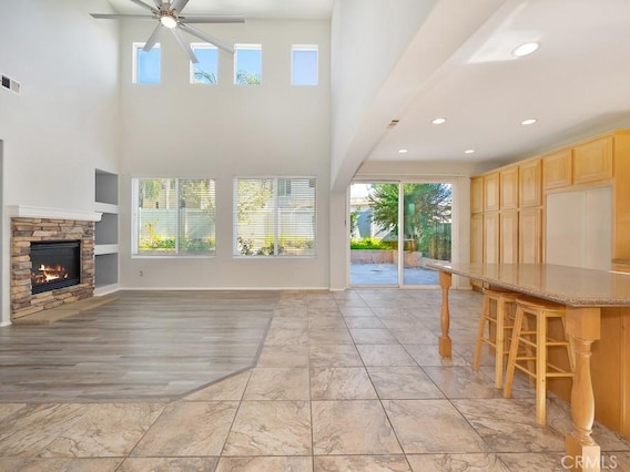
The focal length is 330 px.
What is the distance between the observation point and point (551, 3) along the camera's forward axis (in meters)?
2.11

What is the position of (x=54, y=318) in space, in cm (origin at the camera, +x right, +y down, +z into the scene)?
(-328, 104, 414)

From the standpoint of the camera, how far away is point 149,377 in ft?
8.53

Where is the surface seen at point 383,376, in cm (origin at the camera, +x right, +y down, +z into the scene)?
(53, 110, 263)

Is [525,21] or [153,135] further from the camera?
[153,135]

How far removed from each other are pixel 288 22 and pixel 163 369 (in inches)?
251

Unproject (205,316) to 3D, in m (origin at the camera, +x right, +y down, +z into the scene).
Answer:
(-1.47, 1.08, 4.46)

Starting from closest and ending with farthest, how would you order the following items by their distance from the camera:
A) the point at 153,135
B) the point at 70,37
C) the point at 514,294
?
the point at 514,294
the point at 70,37
the point at 153,135

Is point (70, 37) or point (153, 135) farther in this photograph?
point (153, 135)

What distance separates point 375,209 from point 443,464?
5.45 m

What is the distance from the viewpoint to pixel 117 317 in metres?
4.37

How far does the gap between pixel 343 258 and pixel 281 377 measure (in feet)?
13.0

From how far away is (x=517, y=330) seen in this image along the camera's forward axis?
2.29 metres

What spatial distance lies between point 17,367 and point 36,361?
134 millimetres

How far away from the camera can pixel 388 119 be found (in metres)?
2.66

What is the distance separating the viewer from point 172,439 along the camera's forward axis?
5.96ft

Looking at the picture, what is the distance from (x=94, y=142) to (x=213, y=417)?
17.8ft

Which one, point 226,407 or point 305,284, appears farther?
point 305,284

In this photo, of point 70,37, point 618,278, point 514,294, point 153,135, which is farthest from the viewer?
point 153,135

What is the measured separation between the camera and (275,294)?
19.7ft

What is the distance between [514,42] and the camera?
253 cm

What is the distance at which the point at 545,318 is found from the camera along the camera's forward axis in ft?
6.78

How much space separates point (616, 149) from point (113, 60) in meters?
7.73
